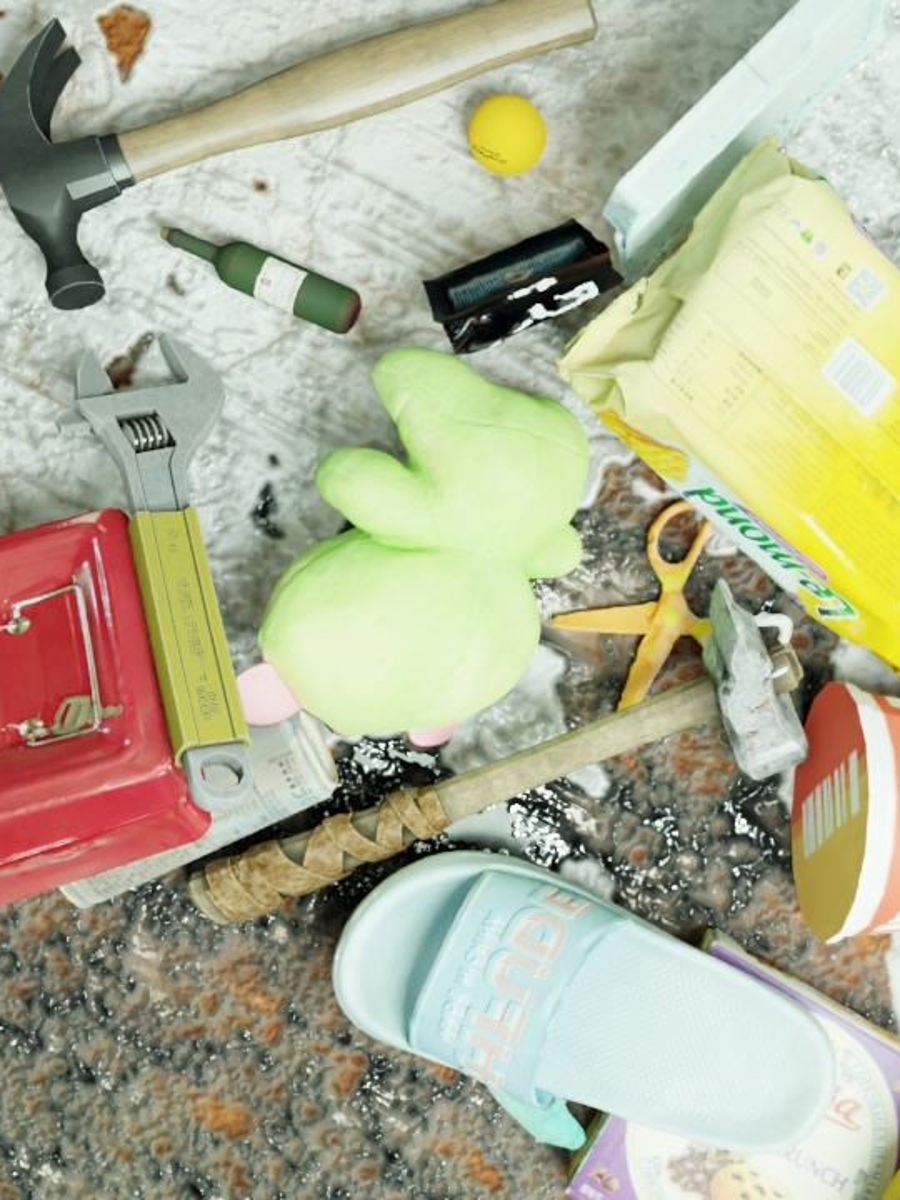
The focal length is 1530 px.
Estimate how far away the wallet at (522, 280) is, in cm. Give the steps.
Opposite edges: (436, 321), (607, 249)
Actual size parallel to the image plane ≈ 9.1 cm
Apparent size = √((607 − 436)² + (321 − 249)²) = 186 px
Distance = focal length × actual size ÷ apparent size = 1530 × 9.1 ÷ 186 = 74.9 cm
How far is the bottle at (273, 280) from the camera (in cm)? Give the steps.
Opposite edges: (161, 232), (358, 318)
Actual size parallel to the image plane ≈ 10.9 cm
Apparent size = √((358 − 161)² + (318 − 232)²) = 215 px
Distance = focal length × actual size ÷ apparent size = 1530 × 10.9 ÷ 215 = 77.6 cm
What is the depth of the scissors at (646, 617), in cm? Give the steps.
Opposite edges: (558, 629), (687, 504)
Actual size parallel to the image plane ≈ 9.3 cm
Apparent size = √((687 − 558)² + (629 − 504)²) = 180 px
Distance = focal length × actual size ÷ apparent size = 1530 × 9.3 ÷ 180 = 79.1 cm
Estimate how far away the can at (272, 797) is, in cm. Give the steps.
Opposite edges: (59, 888), (334, 762)
Actual size parallel to the image plane ≈ 14.9 cm
Apparent size = √((334 − 59)² + (888 − 762)²) = 302 px
Distance = focal length × actual size ÷ apparent size = 1530 × 14.9 ÷ 302 = 75.5 cm
